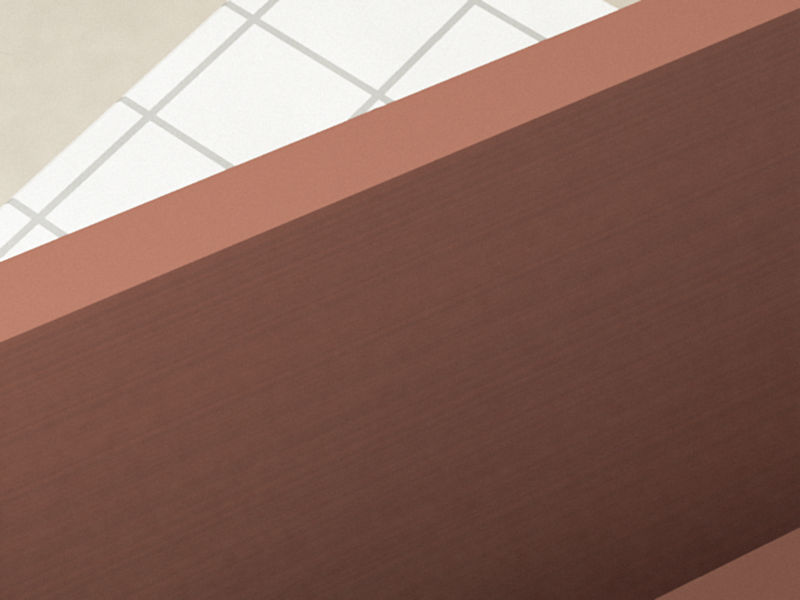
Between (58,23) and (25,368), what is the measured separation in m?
1.542

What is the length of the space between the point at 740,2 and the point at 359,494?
12.2cm

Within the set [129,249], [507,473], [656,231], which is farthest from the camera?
[507,473]

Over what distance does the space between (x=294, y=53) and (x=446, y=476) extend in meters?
0.240

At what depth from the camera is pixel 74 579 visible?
400 millimetres

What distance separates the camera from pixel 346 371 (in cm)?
39.1

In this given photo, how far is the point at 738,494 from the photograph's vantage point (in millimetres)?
526

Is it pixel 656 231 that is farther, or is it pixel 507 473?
pixel 507 473

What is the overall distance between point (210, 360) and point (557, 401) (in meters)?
0.098

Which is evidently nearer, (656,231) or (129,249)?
(129,249)

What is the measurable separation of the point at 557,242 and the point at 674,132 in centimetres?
2.8

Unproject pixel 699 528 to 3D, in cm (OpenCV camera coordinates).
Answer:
(7.1, 5.4, 53.1)

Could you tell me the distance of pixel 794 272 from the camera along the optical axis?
0.450 metres

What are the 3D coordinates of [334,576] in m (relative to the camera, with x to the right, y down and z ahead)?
(-0.013, 0.056, 0.452)

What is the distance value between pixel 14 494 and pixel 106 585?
45 mm

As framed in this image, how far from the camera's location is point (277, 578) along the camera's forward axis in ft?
1.442

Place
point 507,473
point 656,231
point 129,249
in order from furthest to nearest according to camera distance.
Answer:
point 507,473 > point 656,231 > point 129,249

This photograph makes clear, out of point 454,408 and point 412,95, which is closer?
point 412,95

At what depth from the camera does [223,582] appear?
429mm

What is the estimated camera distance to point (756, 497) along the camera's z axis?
1.751 feet

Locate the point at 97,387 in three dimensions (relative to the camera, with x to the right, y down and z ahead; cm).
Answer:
(-4.8, 1.4, 35.6)

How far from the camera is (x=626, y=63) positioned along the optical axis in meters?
0.366

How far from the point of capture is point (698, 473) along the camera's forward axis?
19.87 inches
